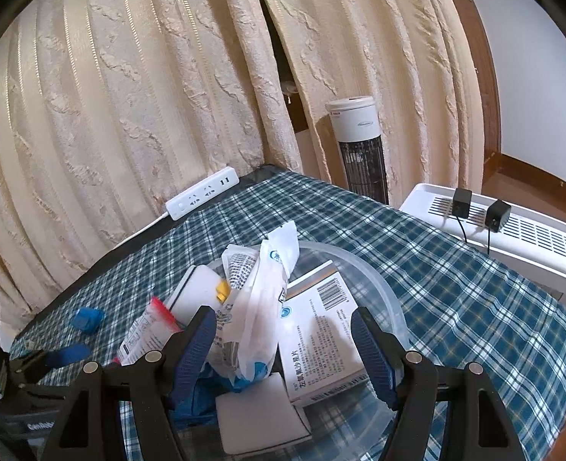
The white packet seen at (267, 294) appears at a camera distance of fifteen centimetres.
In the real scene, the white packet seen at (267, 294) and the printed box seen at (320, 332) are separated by four centimetres, point to point.
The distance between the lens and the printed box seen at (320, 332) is fourteen centimetres.
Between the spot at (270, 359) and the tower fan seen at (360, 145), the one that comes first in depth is the spot at (270, 359).
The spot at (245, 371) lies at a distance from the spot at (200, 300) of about ten centimetres.
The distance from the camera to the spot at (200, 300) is nineteen centimetres.
